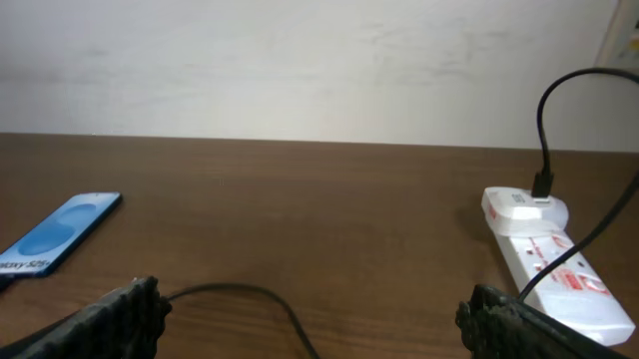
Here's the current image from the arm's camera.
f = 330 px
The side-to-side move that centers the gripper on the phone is 31.4 cm to the left.
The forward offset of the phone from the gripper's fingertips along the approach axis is 21.0 cm.
